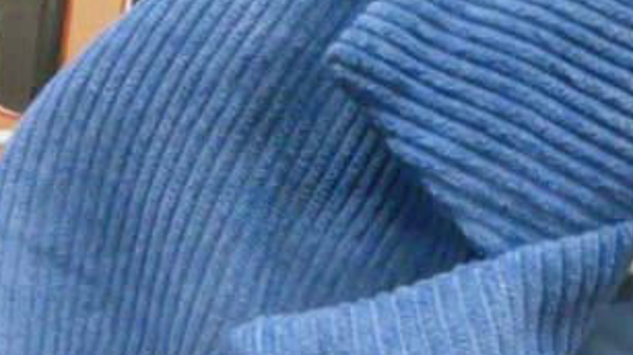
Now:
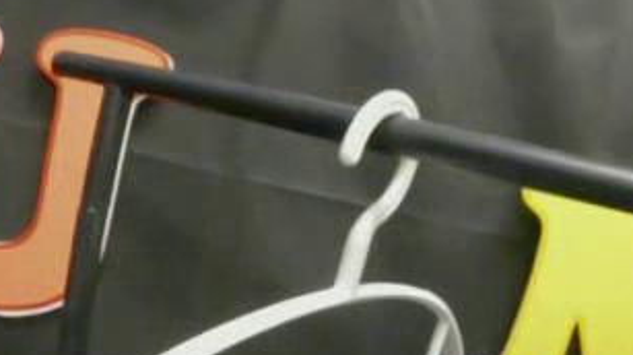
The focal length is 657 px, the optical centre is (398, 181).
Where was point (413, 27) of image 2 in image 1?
out of view
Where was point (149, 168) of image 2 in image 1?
hidden
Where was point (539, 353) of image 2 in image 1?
hidden
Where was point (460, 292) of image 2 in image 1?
hidden
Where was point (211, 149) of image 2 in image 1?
out of view
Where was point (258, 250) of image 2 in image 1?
hidden
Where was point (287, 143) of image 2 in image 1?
out of view
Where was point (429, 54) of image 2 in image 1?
out of view
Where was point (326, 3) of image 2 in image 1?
out of view
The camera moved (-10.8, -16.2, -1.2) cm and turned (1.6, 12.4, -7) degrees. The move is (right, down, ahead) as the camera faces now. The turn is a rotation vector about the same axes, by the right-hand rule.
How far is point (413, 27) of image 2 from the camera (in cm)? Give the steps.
Match in image 1: out of view, so can't triangulate
Depth ≈ 52.8 cm
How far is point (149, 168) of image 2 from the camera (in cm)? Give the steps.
Match in image 1: hidden, so can't triangulate
Depth ≈ 50.1 cm
